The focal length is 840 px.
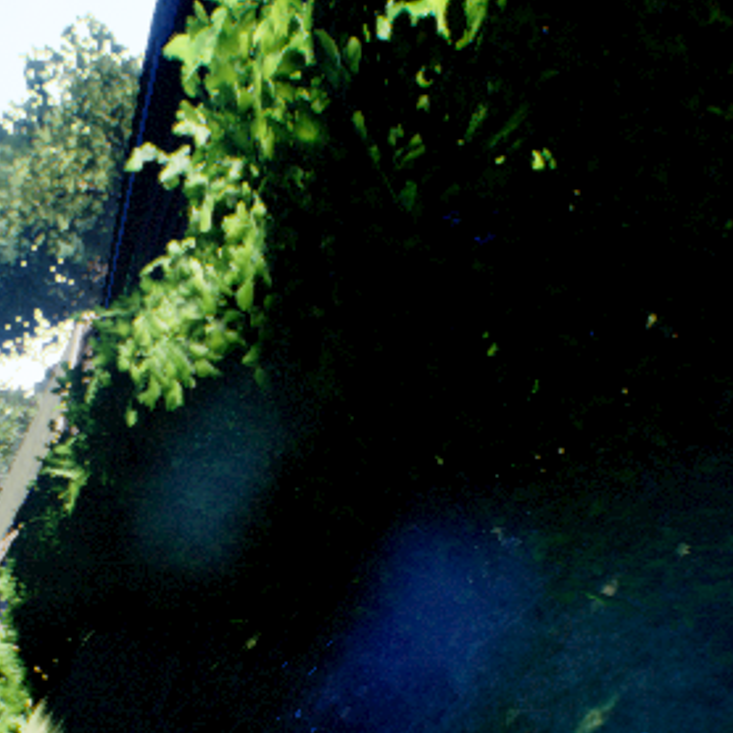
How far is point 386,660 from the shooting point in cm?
631

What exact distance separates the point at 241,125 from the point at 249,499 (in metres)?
3.30

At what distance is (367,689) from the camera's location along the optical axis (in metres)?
6.15

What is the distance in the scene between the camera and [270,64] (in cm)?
230

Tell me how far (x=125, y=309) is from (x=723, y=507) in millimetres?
2724

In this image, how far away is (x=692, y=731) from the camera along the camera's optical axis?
11.4 feet

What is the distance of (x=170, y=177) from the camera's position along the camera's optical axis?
10.5 feet

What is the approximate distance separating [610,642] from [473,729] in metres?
1.05

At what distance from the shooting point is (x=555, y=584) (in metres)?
3.28

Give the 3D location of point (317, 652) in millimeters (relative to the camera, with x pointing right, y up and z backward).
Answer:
(-454, -2711, -7609)

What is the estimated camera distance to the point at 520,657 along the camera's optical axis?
16.0 feet

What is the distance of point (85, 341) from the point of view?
40.8m

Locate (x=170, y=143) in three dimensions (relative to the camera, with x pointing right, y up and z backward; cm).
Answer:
(-319, 341, -1443)

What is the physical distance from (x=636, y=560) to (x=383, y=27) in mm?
1956

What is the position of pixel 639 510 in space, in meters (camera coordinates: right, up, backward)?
(1.12, -0.61, -3.53)

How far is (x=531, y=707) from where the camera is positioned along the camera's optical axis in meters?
4.46
